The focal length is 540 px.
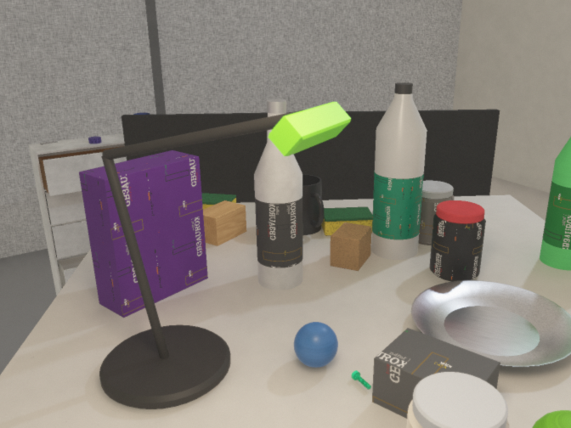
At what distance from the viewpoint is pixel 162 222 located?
0.835 meters

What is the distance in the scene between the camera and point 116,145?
2389 millimetres

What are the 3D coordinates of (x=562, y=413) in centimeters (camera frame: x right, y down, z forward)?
(26.3, 18.9, 50.3)

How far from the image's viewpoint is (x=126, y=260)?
0.800 metres

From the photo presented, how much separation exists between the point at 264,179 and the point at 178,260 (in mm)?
193

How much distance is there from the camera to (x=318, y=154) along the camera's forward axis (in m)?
1.415

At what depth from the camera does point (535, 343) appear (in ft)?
2.372

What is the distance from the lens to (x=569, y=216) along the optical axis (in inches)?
35.50

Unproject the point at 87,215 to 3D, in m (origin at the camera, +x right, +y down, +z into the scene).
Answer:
(-0.286, 0.002, 0.804)

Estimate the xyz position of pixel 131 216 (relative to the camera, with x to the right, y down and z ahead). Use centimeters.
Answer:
(-22.0, 0.3, 79.0)

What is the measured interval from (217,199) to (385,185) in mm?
426

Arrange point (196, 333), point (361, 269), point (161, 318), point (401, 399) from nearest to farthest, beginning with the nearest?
point (401, 399) → point (196, 333) → point (161, 318) → point (361, 269)

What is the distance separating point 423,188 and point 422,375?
1.682ft

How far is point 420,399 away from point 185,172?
527 mm

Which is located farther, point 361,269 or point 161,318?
point 361,269

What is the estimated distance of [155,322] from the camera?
2.230 ft

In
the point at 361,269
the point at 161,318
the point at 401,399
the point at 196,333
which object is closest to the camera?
the point at 401,399

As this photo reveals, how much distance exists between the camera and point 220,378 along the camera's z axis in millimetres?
664

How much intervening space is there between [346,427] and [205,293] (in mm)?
368

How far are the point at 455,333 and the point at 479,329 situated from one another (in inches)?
1.50

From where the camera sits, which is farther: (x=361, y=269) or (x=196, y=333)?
(x=361, y=269)

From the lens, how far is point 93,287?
0.914 metres

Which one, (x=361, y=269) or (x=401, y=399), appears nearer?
(x=401, y=399)
